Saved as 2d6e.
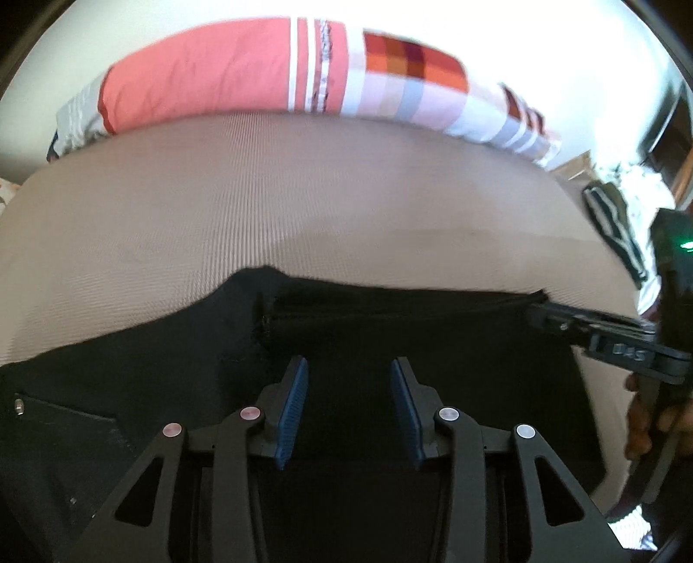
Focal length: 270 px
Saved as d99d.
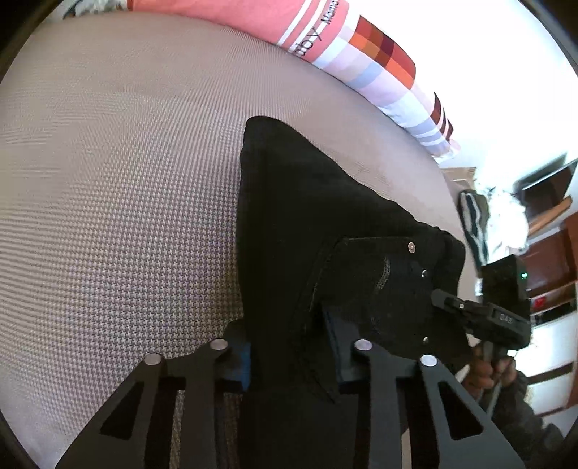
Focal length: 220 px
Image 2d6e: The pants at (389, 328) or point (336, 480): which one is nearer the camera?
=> Point (336, 480) is closest.
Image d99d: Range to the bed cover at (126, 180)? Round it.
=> Its depth is about 11 cm.
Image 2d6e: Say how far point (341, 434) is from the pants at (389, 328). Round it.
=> Just about 6 cm.
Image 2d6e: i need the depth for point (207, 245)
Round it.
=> About 17 cm from the camera.
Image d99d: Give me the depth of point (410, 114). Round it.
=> 39 cm, roughly.
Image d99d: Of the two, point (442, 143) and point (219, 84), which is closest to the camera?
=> Point (219, 84), it seems.
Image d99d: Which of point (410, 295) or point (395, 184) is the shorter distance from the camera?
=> Point (410, 295) is in front.
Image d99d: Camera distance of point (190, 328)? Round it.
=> Approximately 11 cm.
